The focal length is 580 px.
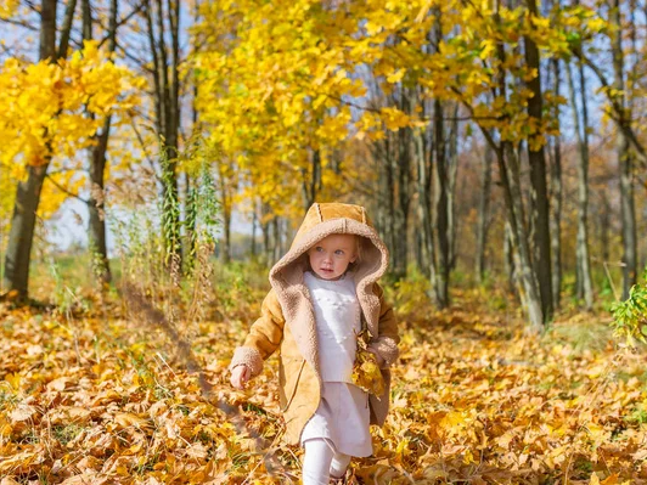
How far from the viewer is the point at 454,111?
12515 mm

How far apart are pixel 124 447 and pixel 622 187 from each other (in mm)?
8715

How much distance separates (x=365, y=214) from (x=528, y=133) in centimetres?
474

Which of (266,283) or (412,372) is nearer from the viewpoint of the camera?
(412,372)

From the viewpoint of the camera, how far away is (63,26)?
7.05 m

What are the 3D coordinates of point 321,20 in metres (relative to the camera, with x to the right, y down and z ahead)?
(-0.02, -2.38, 6.23)

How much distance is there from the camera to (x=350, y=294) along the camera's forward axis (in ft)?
7.94

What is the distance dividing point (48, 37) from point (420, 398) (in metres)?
5.95

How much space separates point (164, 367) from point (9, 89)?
3011 mm

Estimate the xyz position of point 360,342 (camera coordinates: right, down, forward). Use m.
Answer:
(0.15, 0.41, 2.37)

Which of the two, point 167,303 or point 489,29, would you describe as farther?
point 489,29

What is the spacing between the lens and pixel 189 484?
245 cm

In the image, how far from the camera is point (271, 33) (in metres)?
7.13

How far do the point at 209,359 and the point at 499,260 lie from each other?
106 feet

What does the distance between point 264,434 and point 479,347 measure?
3855 millimetres

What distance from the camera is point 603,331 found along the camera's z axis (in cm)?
640

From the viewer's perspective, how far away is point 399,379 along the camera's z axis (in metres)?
4.42

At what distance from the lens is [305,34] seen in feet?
20.7

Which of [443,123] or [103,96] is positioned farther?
[443,123]

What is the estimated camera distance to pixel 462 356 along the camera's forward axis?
18.3 ft

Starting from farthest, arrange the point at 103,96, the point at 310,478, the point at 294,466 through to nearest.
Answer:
the point at 103,96 → the point at 294,466 → the point at 310,478

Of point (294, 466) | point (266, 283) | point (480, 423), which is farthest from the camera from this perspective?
point (266, 283)

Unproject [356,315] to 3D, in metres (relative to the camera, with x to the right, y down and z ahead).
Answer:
(0.14, 0.30, 2.39)
